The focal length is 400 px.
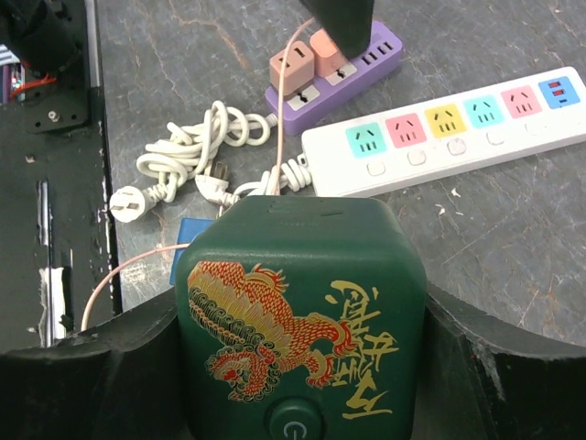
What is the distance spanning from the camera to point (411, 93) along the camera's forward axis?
44.0 centimetres

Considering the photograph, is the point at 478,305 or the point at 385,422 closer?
the point at 385,422

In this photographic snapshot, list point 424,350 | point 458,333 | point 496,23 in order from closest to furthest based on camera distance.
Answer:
point 458,333
point 424,350
point 496,23

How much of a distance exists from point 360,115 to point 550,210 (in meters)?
0.221

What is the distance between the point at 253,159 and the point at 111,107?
0.588ft

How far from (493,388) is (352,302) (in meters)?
0.032

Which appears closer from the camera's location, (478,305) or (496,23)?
(478,305)

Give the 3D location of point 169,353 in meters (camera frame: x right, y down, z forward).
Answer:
(-0.028, 0.030, 0.090)

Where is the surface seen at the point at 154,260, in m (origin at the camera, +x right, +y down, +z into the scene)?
(-0.138, 0.041, 0.402)

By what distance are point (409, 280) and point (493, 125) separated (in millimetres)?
370

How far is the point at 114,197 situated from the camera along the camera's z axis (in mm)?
385

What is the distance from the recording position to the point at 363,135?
1.293 ft

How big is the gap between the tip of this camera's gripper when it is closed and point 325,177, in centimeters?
24.4

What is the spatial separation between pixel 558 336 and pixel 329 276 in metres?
0.373

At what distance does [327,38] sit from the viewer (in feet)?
1.236

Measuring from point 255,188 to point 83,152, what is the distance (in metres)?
0.201

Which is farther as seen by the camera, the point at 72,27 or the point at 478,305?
the point at 72,27

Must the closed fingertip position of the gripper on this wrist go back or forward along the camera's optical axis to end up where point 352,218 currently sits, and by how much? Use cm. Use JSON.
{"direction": "back", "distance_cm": 4.4}

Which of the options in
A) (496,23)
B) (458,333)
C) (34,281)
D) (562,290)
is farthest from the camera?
(496,23)

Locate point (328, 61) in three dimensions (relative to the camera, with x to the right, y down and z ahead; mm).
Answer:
(35, -157, 391)

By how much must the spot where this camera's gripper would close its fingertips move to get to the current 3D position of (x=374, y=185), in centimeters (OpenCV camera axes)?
(7.3, -5.0, 23.0)

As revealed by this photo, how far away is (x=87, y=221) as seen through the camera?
1.377ft

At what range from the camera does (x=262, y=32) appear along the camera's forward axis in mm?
479

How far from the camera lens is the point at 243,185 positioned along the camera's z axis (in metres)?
0.402

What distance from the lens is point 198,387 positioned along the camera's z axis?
93 millimetres

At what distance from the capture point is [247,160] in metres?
0.429

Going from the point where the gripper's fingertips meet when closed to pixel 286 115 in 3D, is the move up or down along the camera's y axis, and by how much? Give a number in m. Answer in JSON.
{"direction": "up", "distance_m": 0.125}
